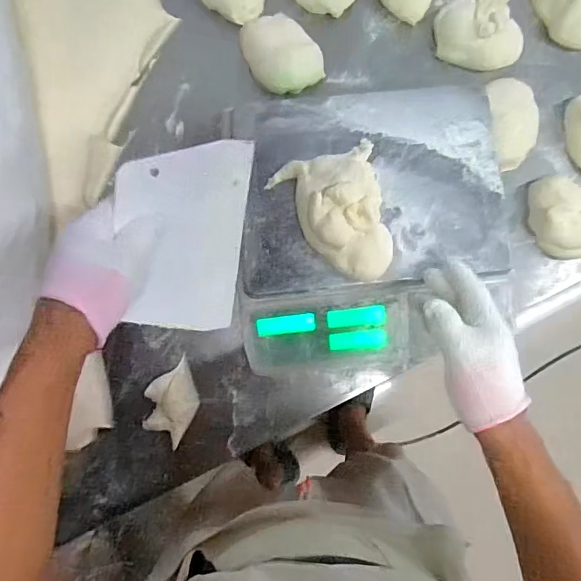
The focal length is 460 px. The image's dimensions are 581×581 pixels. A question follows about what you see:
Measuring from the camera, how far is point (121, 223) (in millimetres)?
386

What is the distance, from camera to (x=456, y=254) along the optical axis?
512 millimetres

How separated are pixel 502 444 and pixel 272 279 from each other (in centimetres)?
28.5

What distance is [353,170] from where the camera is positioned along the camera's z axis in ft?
1.66

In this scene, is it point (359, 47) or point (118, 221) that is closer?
point (118, 221)

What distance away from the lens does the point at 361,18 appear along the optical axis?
661 mm

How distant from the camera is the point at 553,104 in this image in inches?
25.32

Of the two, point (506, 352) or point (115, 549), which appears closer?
point (506, 352)

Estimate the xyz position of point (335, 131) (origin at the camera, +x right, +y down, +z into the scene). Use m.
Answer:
(0.053, -0.188, 0.539)

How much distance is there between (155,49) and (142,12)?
5.4 cm

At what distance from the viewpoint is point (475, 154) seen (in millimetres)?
526

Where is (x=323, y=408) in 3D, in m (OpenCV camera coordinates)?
(0.045, 0.157, 0.628)

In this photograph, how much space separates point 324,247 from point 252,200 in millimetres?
109

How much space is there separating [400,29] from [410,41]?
2.3 centimetres

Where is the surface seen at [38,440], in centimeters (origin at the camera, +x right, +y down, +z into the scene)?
(-18.2, 10.9, 35.5)

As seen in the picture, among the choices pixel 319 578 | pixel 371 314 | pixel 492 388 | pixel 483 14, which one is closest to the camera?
pixel 319 578

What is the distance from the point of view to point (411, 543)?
0.47 m

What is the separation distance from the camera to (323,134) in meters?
0.54

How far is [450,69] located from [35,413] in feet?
2.14

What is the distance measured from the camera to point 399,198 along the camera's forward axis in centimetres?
52.6

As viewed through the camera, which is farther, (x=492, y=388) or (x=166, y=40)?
(x=166, y=40)

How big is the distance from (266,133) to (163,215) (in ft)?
0.63

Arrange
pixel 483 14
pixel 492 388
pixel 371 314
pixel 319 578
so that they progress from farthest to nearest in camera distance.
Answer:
pixel 483 14, pixel 371 314, pixel 492 388, pixel 319 578
